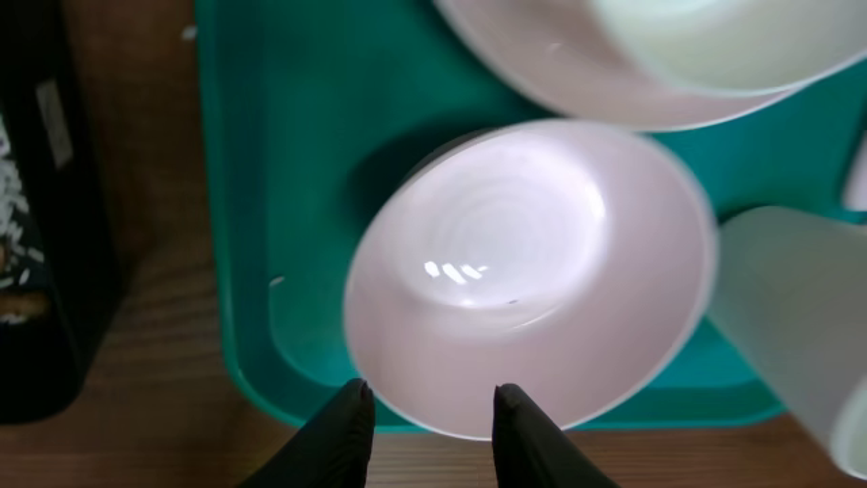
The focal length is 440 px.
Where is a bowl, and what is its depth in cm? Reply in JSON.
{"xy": [531, 278], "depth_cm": 18.8}
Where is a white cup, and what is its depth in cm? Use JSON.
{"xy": [790, 300], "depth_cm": 14.9}
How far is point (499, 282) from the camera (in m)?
0.19
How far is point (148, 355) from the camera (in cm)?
18.8
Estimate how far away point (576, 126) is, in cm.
14.1
